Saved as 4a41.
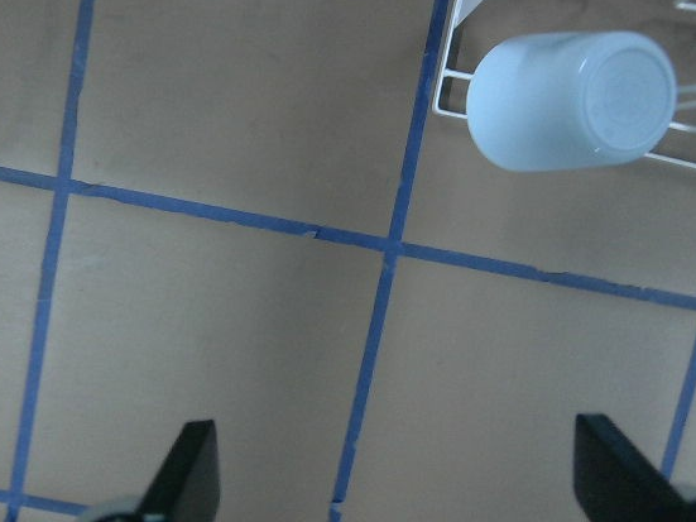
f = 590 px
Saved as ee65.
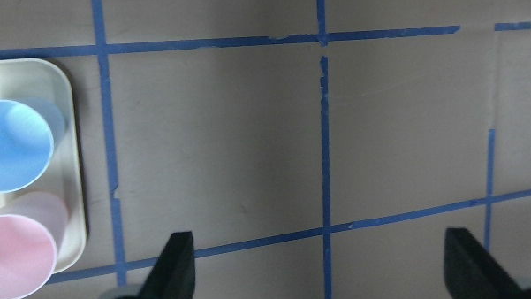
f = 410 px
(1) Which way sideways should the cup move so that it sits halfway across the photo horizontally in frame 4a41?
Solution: left
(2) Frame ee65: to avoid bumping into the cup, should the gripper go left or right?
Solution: right
